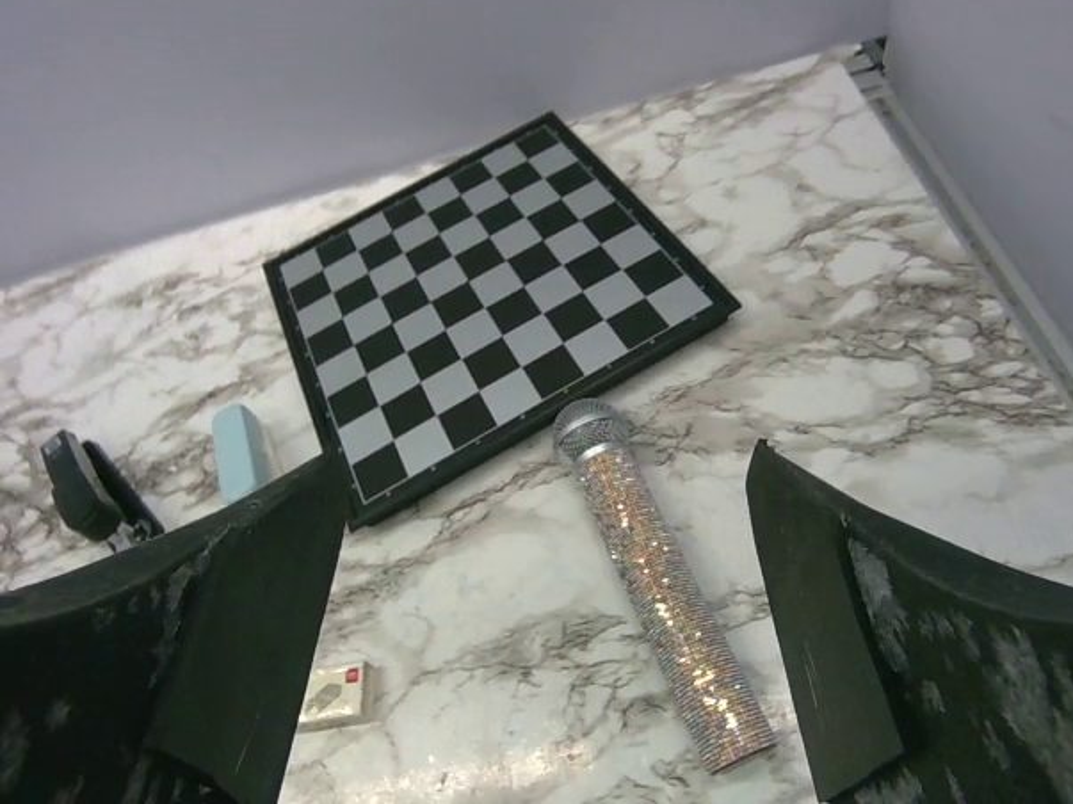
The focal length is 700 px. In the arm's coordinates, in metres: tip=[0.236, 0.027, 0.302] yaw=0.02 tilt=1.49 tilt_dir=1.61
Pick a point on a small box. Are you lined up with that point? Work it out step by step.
Small box: at (338, 696)
Where the gripper would land if it went straight down: (683, 707)
Gap right in the picture ~ -0.205 m
Gap up in the picture ~ 0.018 m
Picture right, in the arm's axes = (cos(yaw), sin(yaw)) = (cos(0.02), sin(0.02)) = (1.000, 0.020)
Picture up, in the arm's axes = (-sin(yaw), cos(yaw)) = (-0.020, 1.000)
Move = gap right * picture right + gap up * picture up = -0.205 * (1.000, 0.020) + 0.018 * (-0.020, 1.000) = (-0.205, 0.014) m
Goal = tip + move = (0.236, 0.027) + (-0.205, 0.014) = (0.031, 0.041) m
Distance to move = sqrt((-0.205)**2 + 0.014**2) = 0.205 m
Lined up (within 0.02 m)? 0.205 >= 0.02, so no
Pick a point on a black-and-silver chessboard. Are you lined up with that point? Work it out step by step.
Black-and-silver chessboard: at (504, 289)
Where the gripper would land if it went straight down: (683, 707)
Gap right in the picture ~ -0.114 m
Gap up in the picture ~ 0.318 m
Picture right, in the arm's axes = (cos(yaw), sin(yaw)) = (cos(0.02), sin(0.02)) = (1.000, 0.020)
Picture up, in the arm's axes = (-sin(yaw), cos(yaw)) = (-0.020, 1.000)
Move = gap right * picture right + gap up * picture up = -0.114 * (1.000, 0.020) + 0.318 * (-0.020, 1.000) = (-0.120, 0.316) m
Goal = tip + move = (0.236, 0.027) + (-0.120, 0.316) = (0.116, 0.343) m
Distance to move = sqrt((-0.120)**2 + 0.316**2) = 0.338 m
Lined up (within 0.02 m)? 0.338 >= 0.02, so no
